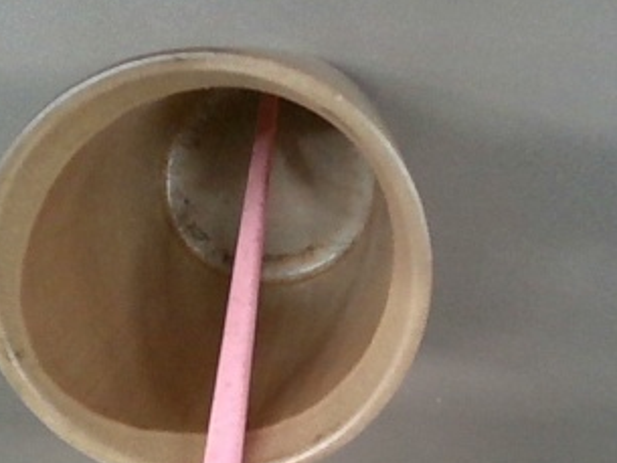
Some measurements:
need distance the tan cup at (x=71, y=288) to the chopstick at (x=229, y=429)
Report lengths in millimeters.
Around 49 millimeters.
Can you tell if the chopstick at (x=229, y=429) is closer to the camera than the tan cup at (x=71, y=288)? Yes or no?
yes
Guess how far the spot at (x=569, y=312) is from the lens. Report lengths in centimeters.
27 centimeters or so.
